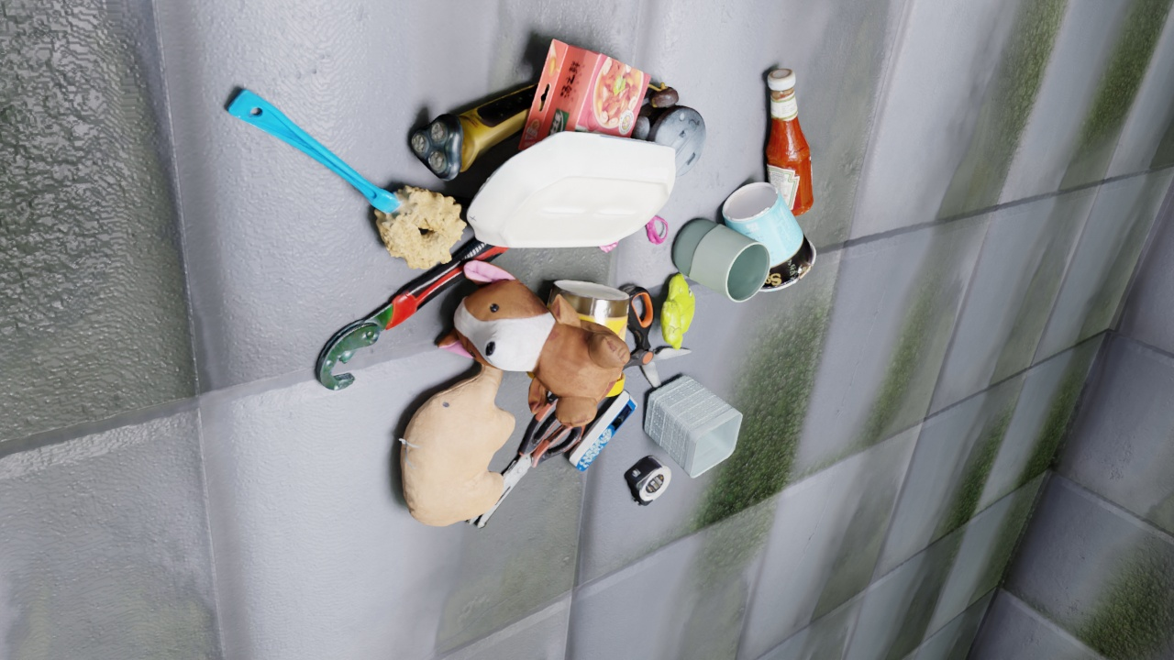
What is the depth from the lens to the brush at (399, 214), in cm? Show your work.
Opposite edges: (226, 108), (464, 234)
Actual span parallel to the image plane: about 24.8 cm
Apparent span = sqrt((464 - 226)^2 + (234 - 108)^2) = 269 px
Focal length: about 840 px
Distance from the camera = focal length * actual span / apparent span = 840 * 24.8 / 269 = 77.4 cm
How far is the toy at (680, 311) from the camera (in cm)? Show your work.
Opposite edges: (684, 277), (668, 344)
Actual span parallel to the image plane: about 9.3 cm
Apparent span = sqrt((684 - 668)^2 + (344 - 277)^2) = 69 px
Distance from the camera = focal length * actual span / apparent span = 840 * 9.3 / 69 = 113.2 cm
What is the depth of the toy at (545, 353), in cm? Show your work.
Opposite edges: (462, 269), (619, 379)
Actual span parallel to the image plane: about 20.3 cm
Apparent span = sqrt((619 - 462)^2 + (379 - 269)^2) = 192 px
Distance from the camera = focal length * actual span / apparent span = 840 * 20.3 / 192 = 88.8 cm
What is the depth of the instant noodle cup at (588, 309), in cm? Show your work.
Opposite edges: (607, 286), (607, 396)
Actual span parallel to the image plane: about 13.1 cm
Apparent span = 396 - 286 = 110 px
Distance from the camera = focal length * actual span / apparent span = 840 * 13.1 / 110 = 100.0 cm
